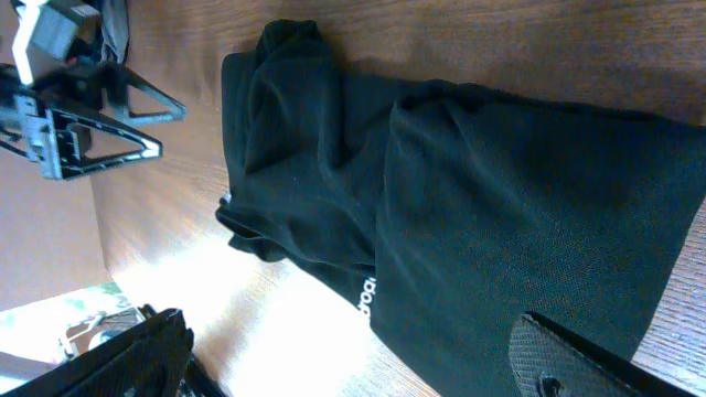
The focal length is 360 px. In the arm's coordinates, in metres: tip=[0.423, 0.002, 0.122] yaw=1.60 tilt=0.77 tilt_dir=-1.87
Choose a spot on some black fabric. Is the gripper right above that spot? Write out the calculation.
Black fabric: pixel (481, 196)
Where the gripper would land: (490, 244)
Offset right in the image ≈ -0.006 m
Offset up in the image ≈ 0.021 m
Image right, in the arm's axes = (cos(yaw), sin(yaw)) = (cos(1.60), sin(1.60)) = (-0.029, 1.000)
Image up, in the arm's axes = (-sin(yaw), cos(yaw)) = (-1.000, -0.029)
Move = offset right · image right + offset up · image up = -0.006 · (-0.029, 1.000) + 0.021 · (-1.000, -0.029) = (-0.021, -0.007) m
Target = tip + move = (0.423, 0.002) + (-0.021, -0.007) = (0.402, -0.005) m
Distance to move = √((-0.021)² + (-0.007)²) = 0.022 m
Lined up (within 0.02 m)? 0.022 ≥ 0.02, so no
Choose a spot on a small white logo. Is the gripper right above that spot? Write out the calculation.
Small white logo: pixel (368, 286)
Where the gripper would land: (490, 244)
Offset right in the image ≈ -0.088 m
Offset up in the image ≈ -0.054 m
Image right, in the arm's axes = (cos(yaw), sin(yaw)) = (cos(1.60), sin(1.60)) = (-0.029, 1.000)
Image up, in the arm's axes = (-sin(yaw), cos(yaw)) = (-1.000, -0.029)
Move = offset right · image right + offset up · image up = -0.088 · (-0.029, 1.000) + (-0.054) · (-1.000, -0.029) = (0.057, -0.086) m
Target = tip + move = (0.423, 0.002) + (0.057, -0.086) = (0.480, -0.084) m
Distance to move = √(0.057² + (-0.086)²) = 0.103 m
Lined up (within 0.02 m)? 0.103 ≥ 0.02, so no
